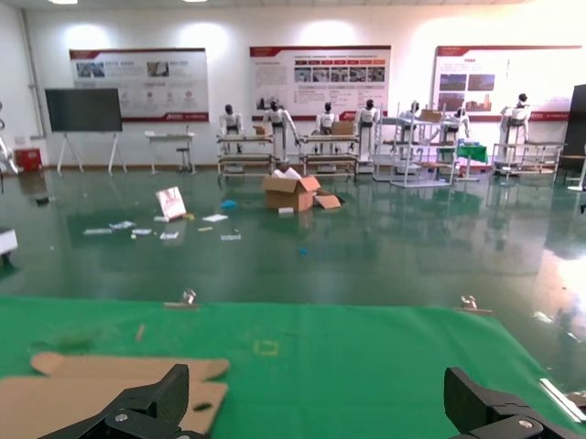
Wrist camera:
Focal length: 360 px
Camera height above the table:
37.5 centimetres.
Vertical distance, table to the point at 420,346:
0.0 centimetres.
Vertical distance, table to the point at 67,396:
1.8 centimetres.
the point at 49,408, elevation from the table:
2.6 centimetres.
